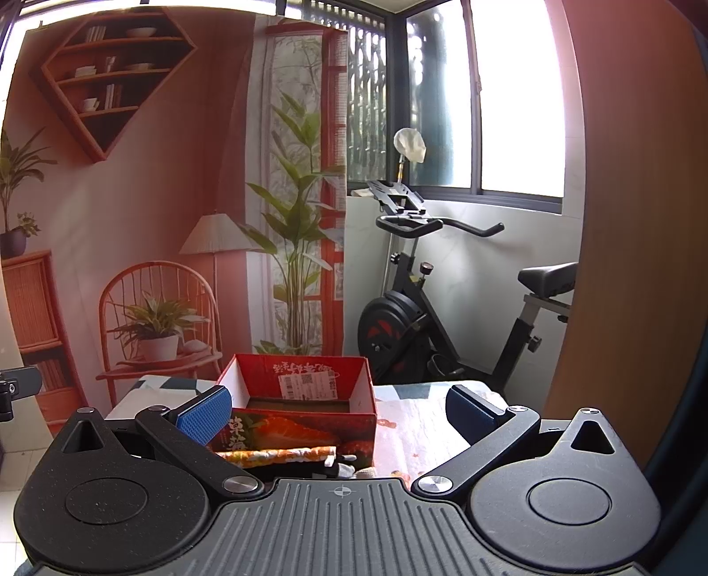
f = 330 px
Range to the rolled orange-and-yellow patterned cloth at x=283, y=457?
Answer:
44.2 centimeters
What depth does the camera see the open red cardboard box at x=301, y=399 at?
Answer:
77.1 centimeters
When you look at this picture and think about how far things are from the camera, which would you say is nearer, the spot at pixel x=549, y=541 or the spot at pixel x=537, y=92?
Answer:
The spot at pixel x=549, y=541
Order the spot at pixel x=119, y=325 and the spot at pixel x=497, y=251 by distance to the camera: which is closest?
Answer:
The spot at pixel x=119, y=325
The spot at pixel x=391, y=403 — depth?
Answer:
79.0 centimeters
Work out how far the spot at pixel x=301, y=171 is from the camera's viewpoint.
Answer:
108.2 centimeters
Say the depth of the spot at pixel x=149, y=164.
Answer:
80.9 centimeters
